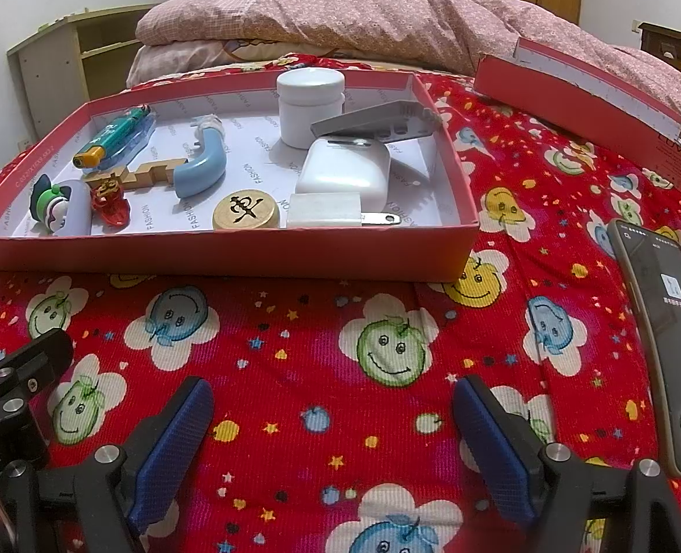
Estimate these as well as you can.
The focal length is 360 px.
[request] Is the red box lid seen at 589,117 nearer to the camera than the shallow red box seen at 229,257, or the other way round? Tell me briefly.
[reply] Closer: the shallow red box
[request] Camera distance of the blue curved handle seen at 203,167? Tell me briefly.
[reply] The camera is 6.9 inches from the blue curved handle seen at 203,167.
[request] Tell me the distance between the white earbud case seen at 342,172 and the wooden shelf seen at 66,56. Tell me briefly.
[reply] I get 55.8 inches.
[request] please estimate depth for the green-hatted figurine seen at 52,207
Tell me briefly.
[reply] Its depth is about 6.1 inches.
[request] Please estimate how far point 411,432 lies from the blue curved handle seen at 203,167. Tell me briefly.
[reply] The distance is about 6.3 inches.
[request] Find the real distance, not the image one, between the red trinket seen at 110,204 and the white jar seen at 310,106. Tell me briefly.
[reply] That's roughly 5.0 inches.
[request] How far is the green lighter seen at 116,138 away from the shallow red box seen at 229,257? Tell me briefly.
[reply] It's about 6.2 inches.
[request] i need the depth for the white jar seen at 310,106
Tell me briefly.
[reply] The depth is 7.5 inches.
